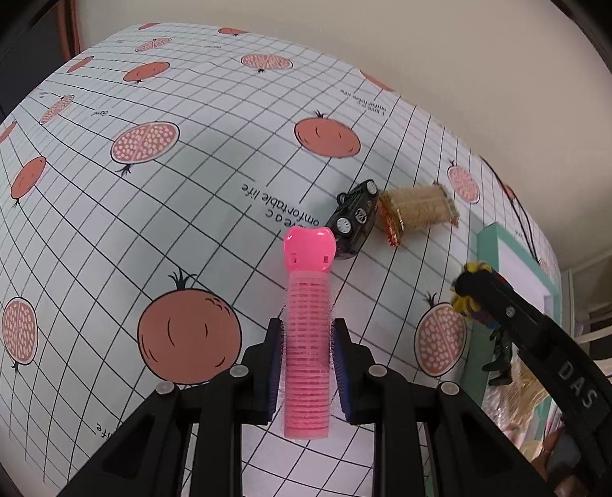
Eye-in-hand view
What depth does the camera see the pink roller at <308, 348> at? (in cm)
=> 10.2 centimeters.
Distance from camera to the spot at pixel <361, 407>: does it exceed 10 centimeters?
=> No.
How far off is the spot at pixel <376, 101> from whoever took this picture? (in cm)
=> 28.3 centimeters.
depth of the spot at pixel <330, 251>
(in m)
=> 0.122 meters.
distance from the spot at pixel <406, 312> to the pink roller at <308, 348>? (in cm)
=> 10.7 centimeters.
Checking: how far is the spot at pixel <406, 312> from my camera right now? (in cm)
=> 17.5 centimeters.
